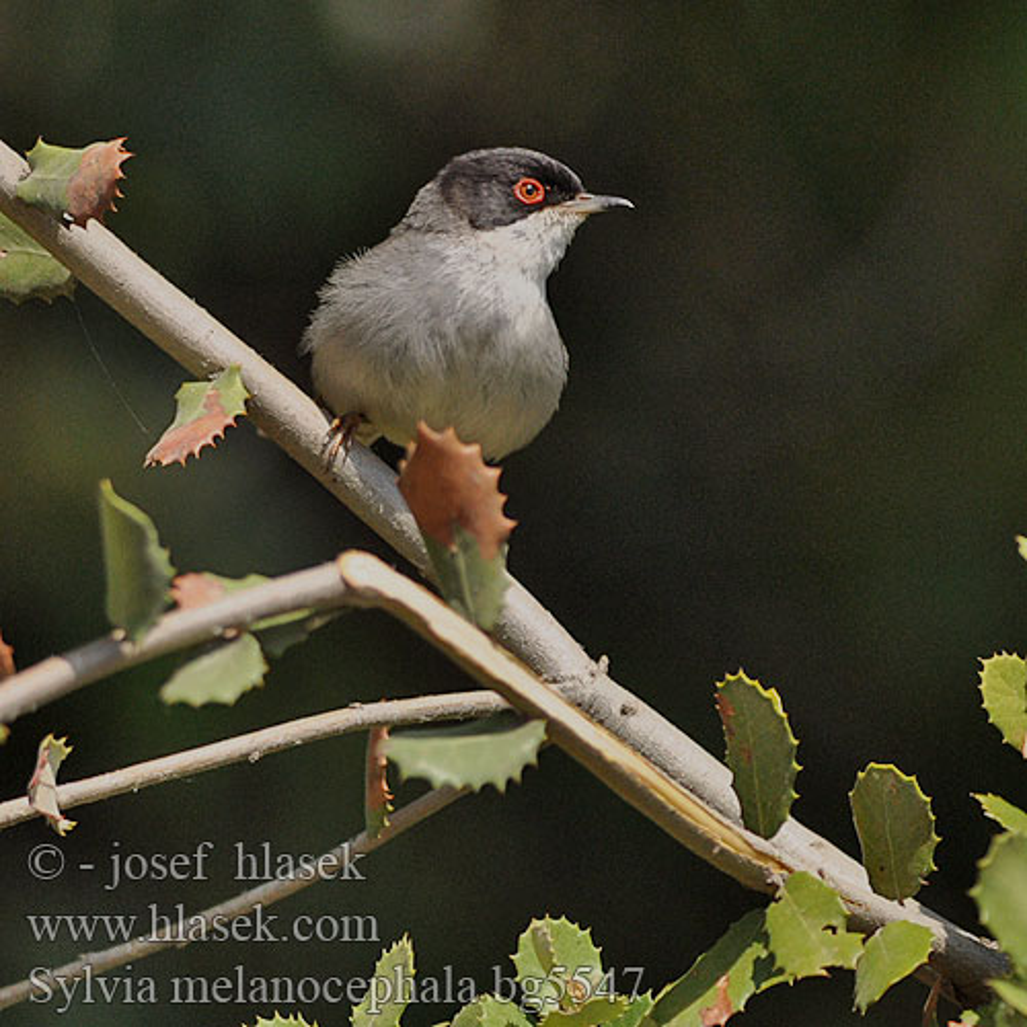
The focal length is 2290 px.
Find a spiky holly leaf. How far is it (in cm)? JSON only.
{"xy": [459, 520], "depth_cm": 40.6}
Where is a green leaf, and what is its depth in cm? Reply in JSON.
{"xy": [758, 752], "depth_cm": 44.8}
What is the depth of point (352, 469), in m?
0.52
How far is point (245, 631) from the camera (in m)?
0.40
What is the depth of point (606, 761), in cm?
40.9
